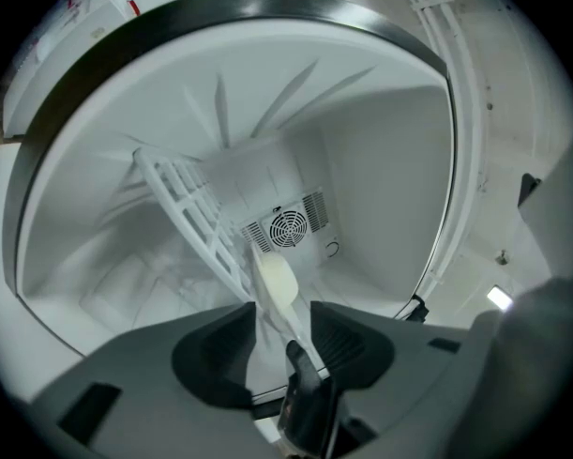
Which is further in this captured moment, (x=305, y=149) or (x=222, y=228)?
(x=305, y=149)

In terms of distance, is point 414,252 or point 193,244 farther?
point 414,252

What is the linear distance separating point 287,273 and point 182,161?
15.9 cm

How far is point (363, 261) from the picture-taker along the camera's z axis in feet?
1.031

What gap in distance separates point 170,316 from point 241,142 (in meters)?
0.284

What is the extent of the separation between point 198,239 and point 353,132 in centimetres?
23.5

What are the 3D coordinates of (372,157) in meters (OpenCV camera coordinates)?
(0.124, -0.105, 0.173)

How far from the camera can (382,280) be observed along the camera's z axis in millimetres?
272

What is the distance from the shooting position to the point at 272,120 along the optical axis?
11.9 cm

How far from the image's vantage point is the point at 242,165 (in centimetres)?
21.0

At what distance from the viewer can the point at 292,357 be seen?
12.0 centimetres

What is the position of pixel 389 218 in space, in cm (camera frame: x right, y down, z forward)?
(16.7, -1.9, 19.9)

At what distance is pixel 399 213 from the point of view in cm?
17.9

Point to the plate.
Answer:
(276, 280)

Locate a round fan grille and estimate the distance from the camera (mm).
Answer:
(289,227), 282 mm

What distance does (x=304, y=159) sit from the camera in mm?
243

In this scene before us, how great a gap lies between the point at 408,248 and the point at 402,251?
14 mm

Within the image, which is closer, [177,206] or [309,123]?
[177,206]

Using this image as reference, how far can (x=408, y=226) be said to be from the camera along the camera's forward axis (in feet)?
0.564
